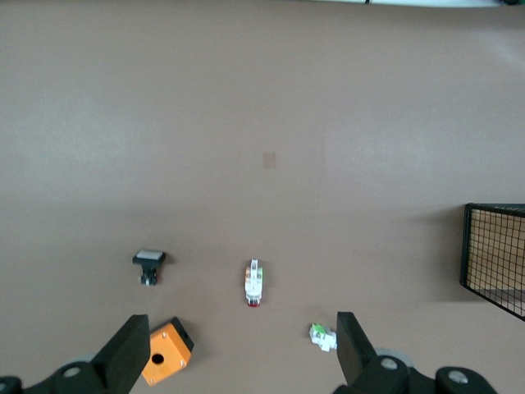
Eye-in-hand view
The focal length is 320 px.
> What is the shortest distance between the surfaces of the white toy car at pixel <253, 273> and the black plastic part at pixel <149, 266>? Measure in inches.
5.9
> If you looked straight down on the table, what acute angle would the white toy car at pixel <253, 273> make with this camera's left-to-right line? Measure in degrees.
90
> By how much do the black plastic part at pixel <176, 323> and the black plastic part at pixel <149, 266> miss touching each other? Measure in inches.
2.9
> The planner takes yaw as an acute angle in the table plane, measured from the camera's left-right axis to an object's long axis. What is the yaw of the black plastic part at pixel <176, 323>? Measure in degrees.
56
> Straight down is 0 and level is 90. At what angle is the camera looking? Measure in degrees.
5
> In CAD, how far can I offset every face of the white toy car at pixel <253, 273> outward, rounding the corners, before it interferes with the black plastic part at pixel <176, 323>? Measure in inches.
5.4
